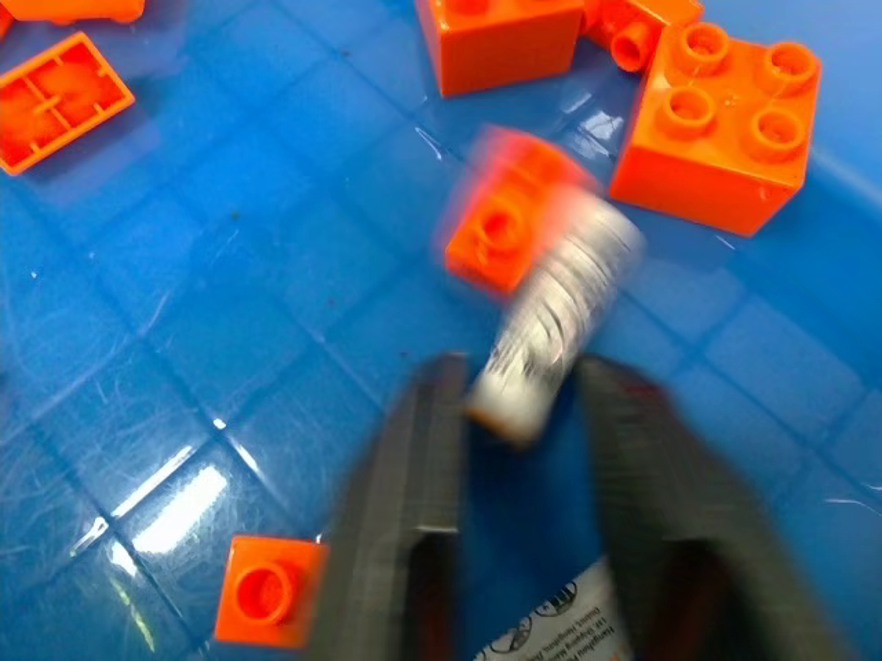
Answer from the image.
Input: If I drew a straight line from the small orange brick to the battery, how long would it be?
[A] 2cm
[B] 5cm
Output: A
